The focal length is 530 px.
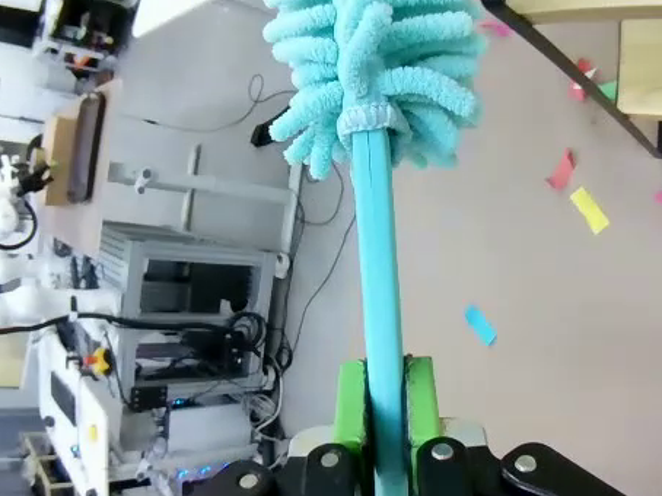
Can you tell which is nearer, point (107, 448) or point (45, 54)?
point (107, 448)

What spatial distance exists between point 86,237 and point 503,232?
1.532 metres

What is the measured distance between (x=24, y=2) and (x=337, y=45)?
4.986 m

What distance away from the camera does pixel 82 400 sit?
74.96 inches

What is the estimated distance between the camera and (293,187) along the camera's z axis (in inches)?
88.38

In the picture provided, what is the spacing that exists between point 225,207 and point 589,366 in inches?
90.18

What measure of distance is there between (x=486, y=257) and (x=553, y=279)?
91 mm

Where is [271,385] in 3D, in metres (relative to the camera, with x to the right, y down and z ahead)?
(-0.259, 0.599, 2.248)

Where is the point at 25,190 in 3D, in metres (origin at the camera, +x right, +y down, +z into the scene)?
(-1.121, -0.205, 1.713)

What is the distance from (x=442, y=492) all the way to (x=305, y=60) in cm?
11.2

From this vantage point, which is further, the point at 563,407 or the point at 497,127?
the point at 497,127

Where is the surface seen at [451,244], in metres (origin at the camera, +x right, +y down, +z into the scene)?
(0.149, -0.004, 0.646)

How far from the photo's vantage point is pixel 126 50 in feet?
13.802

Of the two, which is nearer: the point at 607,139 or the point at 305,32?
the point at 305,32

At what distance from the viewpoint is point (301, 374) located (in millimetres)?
2155

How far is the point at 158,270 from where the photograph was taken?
2.053 m

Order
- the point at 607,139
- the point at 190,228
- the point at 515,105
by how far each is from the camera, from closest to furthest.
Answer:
the point at 607,139 < the point at 515,105 < the point at 190,228

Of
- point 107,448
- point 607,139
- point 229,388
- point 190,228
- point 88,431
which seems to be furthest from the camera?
point 190,228

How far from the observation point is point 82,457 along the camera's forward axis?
191.3 centimetres

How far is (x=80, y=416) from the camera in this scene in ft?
6.282

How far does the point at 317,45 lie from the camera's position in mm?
134

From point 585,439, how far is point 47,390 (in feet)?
8.554

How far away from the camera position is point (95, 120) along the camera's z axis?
170.1cm
